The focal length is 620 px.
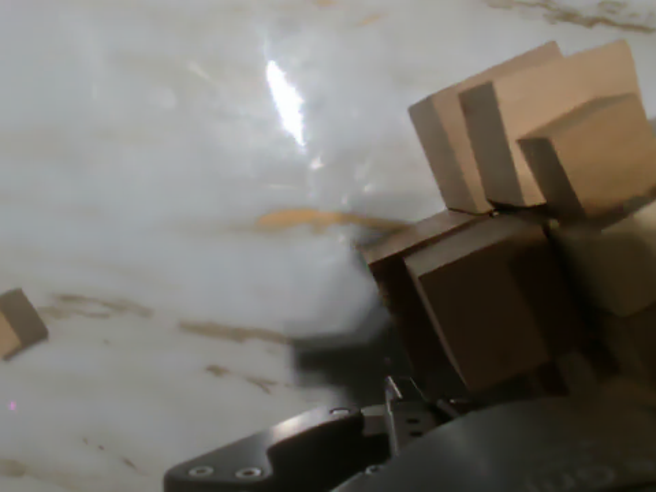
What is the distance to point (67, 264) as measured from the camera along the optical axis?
339 mm

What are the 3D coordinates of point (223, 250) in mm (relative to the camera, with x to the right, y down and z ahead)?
(-58, 3, 340)

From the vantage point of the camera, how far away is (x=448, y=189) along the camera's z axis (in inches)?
12.37

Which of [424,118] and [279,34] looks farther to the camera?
[279,34]

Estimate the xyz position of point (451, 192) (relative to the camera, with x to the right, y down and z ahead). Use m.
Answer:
(0.062, -0.027, 0.314)

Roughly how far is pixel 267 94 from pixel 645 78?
19.9 centimetres

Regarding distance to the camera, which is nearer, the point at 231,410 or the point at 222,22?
the point at 222,22

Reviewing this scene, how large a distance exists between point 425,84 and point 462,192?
0.238 feet

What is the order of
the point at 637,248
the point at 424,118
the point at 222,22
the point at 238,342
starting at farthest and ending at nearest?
the point at 238,342, the point at 222,22, the point at 424,118, the point at 637,248

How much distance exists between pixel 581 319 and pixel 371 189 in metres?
0.137

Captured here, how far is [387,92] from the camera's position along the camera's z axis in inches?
12.99

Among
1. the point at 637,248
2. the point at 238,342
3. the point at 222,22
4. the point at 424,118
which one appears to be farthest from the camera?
the point at 238,342

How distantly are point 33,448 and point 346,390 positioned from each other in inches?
7.27

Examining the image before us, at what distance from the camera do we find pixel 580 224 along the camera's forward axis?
213 millimetres

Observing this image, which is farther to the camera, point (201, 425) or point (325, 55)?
point (201, 425)

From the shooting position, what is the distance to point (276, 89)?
329 mm

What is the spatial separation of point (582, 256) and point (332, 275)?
0.155 metres

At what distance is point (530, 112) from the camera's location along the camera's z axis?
0.737ft

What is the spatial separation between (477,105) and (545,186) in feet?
0.151

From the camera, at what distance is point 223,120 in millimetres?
330

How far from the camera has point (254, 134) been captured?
1.088 feet

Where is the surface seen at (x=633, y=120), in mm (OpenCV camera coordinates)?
(95, -39, 197)

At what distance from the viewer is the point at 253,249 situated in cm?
34.0
